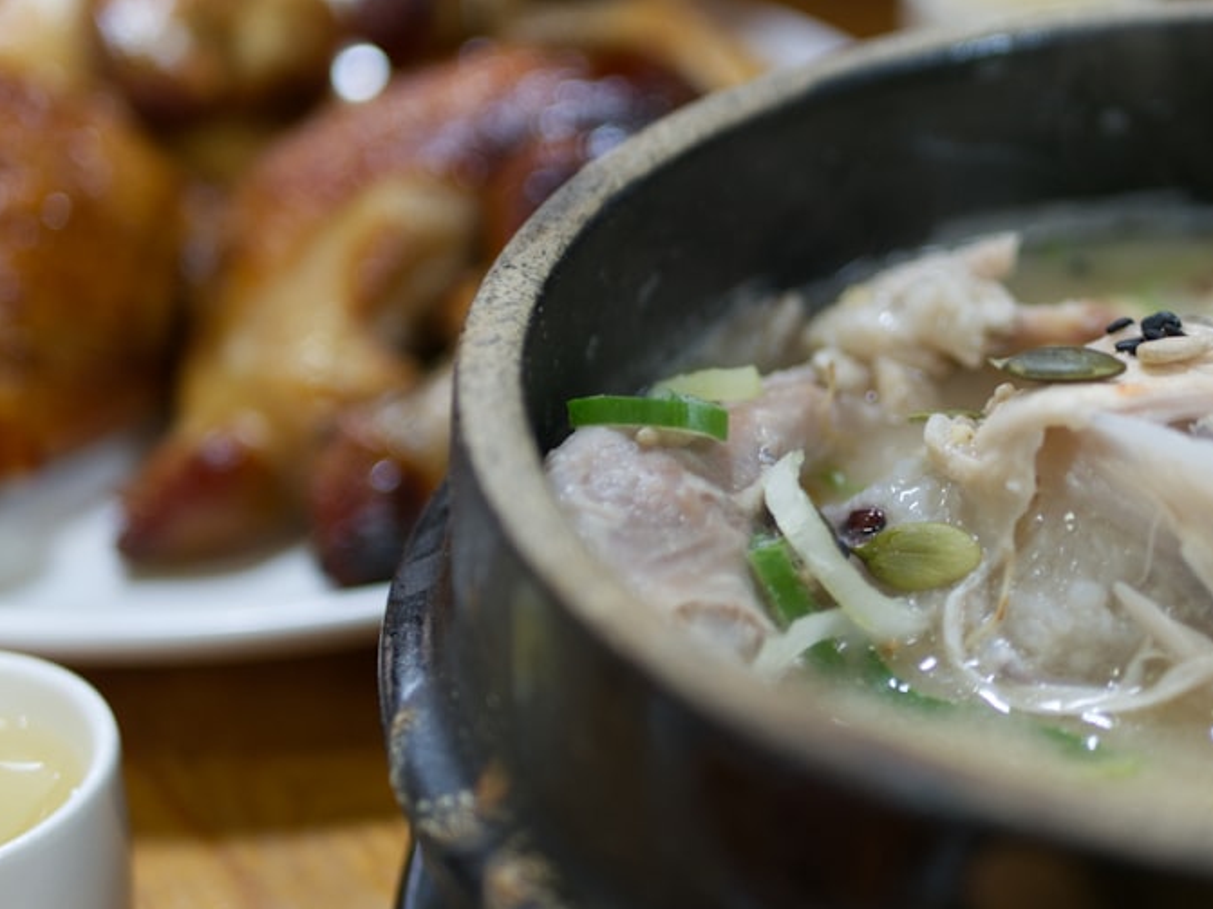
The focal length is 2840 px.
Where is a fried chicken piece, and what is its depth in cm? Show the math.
Position in the image: (358, 284)
Endpoints: (136, 561), (554, 51)
Span in pixels = sqrt((554 - 136)^2 + (561 - 51)^2) = 659 px
True span ≈ 11.4 cm
Depth = focal length * true span / span in pixels = 2840 * 11.4 / 659 = 49.1 cm
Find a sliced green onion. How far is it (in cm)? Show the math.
Position in the image: (832, 559)
Endpoints: (765, 472), (899, 638)
Span in pixels = sqrt((899 - 765)^2 + (638 - 472)^2) = 213 px
True span ≈ 2.5 cm
Depth = focal length * true span / span in pixels = 2840 * 2.5 / 213 = 33.3 cm
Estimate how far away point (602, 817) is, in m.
0.30
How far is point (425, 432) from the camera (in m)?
0.46
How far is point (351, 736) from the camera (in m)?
0.43
